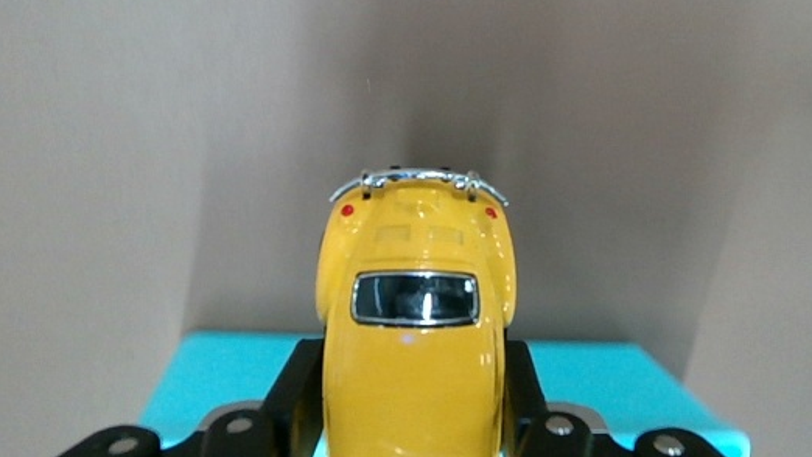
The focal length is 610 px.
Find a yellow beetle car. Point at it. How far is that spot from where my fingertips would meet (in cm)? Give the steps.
Where the fingertips would meet: at (411, 372), depth ≈ 16.4 cm
Yellow beetle car: at (416, 269), depth ≈ 12.7 cm
Forward = object depth - fingertip depth = 12.7 - 16.4 = -3.7 cm
Right of the fingertips ≈ 0.3 cm
Down from the fingertips ≈ -3.6 cm
Total distance = √(forward² + right² + down²) = √((-3.7)² + 0.3² + (-3.6)²) = 5.2 cm
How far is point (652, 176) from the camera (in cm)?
38.1
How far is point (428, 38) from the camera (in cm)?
32.6
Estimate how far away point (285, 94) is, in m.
0.32
